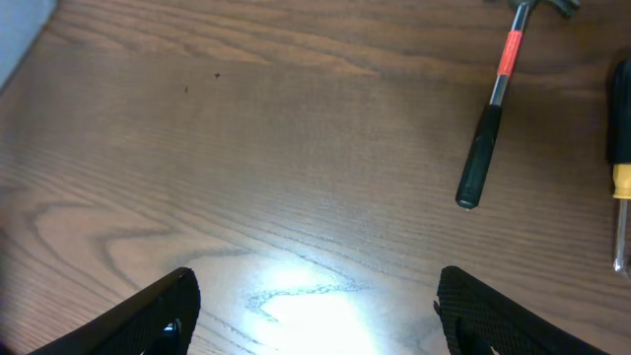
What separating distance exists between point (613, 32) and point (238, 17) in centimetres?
31.5

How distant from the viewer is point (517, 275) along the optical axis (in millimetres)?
241

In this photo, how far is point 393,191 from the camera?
270 millimetres

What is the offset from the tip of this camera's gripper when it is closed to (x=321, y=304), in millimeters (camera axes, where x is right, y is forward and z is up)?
(8, 184, -77)

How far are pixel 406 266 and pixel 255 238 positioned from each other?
0.137m

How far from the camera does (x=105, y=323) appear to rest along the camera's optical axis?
6.1 cm

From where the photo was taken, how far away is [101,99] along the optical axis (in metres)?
0.363

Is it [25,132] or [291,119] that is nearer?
[291,119]

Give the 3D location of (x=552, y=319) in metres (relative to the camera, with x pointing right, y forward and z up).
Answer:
(0.176, 0.233, -0.106)

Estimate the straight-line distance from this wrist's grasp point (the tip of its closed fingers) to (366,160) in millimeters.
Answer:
195

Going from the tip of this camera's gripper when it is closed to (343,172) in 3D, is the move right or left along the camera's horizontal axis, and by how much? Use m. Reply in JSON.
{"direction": "right", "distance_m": 0.027}

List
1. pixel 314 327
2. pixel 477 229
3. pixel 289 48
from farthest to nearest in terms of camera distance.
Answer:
pixel 289 48 > pixel 314 327 > pixel 477 229

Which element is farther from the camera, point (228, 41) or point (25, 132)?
point (25, 132)

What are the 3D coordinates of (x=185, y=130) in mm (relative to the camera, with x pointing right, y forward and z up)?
(-130, 329, 47)

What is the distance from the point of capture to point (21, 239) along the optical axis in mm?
381

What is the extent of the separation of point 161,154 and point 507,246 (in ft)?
1.085

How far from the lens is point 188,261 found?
0.317 m

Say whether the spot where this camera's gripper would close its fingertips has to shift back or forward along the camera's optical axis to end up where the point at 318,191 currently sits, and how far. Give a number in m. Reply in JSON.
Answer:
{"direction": "forward", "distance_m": 0.192}

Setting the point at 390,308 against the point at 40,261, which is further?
the point at 40,261

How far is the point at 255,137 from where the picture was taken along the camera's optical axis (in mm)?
307

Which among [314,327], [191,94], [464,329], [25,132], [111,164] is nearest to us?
[464,329]

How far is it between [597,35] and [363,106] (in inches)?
7.10

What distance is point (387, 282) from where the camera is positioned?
265mm

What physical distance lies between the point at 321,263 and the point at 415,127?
14.2cm

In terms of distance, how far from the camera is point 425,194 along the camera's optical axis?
0.263m

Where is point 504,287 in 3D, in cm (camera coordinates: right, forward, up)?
(14.7, 24.2, -8.5)

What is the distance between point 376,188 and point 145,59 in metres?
0.286
